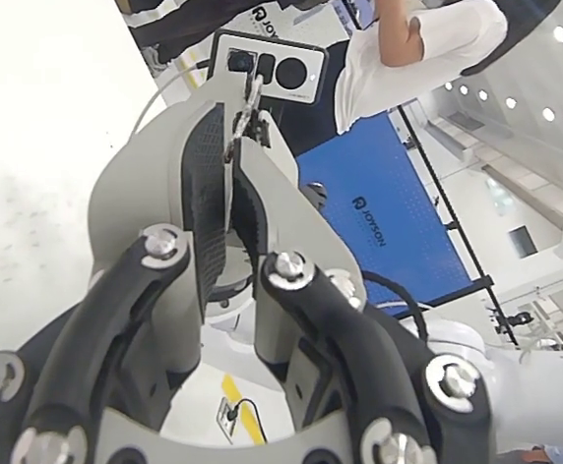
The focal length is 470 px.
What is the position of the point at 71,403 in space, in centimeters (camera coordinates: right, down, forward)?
(-2.9, 2.4, 6.7)

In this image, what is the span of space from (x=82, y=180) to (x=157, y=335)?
39.0 cm

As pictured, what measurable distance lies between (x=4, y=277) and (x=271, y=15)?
284.1 centimetres

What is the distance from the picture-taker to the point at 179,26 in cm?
206.2

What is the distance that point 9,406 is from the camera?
7.1 centimetres

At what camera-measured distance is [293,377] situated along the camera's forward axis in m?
0.10

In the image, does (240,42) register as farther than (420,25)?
No

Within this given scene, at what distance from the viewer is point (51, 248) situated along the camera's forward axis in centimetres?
37.0

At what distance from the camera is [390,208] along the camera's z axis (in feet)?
11.04

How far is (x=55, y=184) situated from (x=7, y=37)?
0.493 ft

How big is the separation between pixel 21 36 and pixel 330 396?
0.47 meters

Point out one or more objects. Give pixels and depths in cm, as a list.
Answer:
- key [248,105]: 14.8 cm

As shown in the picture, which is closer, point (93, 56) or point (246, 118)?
point (246, 118)

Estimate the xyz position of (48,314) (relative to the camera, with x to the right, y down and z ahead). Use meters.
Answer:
(-0.172, 0.062, 0.346)

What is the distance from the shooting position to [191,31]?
82.95 inches

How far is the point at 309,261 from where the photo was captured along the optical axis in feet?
0.31

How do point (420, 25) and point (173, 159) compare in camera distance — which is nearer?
point (173, 159)

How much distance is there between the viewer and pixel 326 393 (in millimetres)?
85
